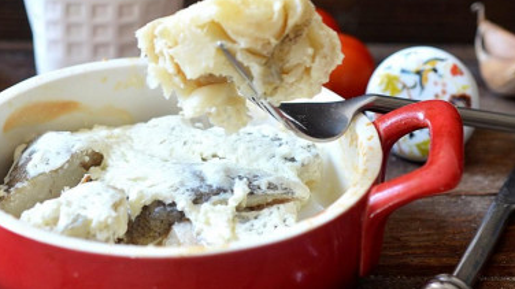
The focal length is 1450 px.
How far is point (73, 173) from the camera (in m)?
0.490
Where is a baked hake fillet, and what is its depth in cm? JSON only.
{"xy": [162, 184], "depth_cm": 47.6}
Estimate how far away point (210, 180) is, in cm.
47.7
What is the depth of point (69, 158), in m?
0.492
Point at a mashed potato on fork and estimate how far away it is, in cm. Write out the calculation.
Pixel: (252, 39)
Edge pixels: (148, 63), (337, 36)
Size in pixels = √((337 − 148)² + (63 − 36)²) = 191 px
Real size ≈ 6.1 cm
Depth = focal length × real size / size in pixels = 1450 × 6.1 / 191 = 46.3 cm
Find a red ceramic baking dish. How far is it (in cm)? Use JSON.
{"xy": [152, 277], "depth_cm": 42.9}
